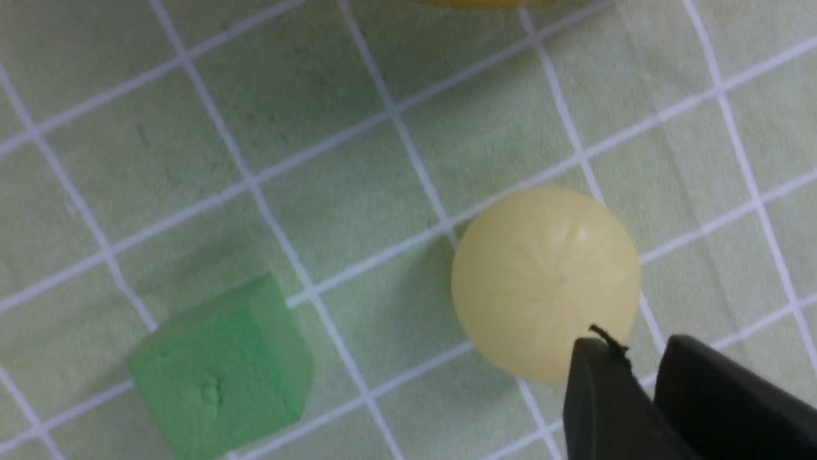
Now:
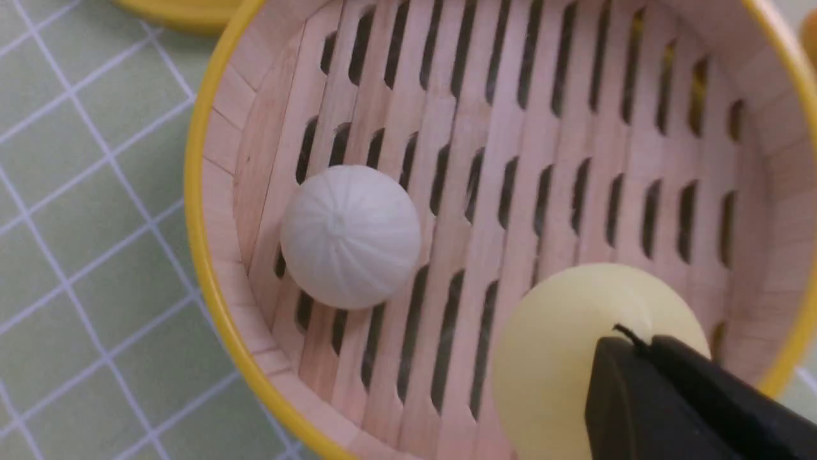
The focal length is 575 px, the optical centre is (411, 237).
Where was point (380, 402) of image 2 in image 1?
out of view
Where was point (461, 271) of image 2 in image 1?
out of view
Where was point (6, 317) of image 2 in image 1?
out of view
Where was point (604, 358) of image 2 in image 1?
on the gripper
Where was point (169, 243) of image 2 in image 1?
out of view
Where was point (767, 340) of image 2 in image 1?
out of view
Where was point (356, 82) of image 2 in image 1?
out of view
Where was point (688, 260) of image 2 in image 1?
out of view
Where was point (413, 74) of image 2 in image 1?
out of view
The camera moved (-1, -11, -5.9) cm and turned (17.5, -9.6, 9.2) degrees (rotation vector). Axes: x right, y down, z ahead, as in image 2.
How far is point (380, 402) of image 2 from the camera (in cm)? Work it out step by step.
In image 1: out of view, so can't triangulate
Depth by eye ≈ 21.2 cm
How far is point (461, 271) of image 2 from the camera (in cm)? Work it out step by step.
In image 1: out of view, so can't triangulate
Depth by eye ≈ 22.3 cm
